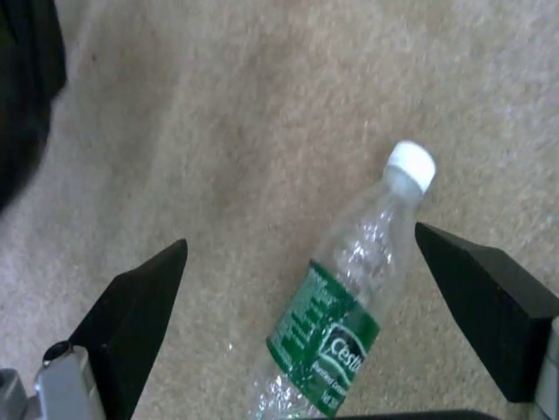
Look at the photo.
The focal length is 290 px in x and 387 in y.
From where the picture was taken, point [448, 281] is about 10.6 cm away.
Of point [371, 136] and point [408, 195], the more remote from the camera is point [371, 136].
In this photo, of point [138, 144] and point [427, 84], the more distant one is point [138, 144].
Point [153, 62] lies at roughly 30.6 cm from the camera.
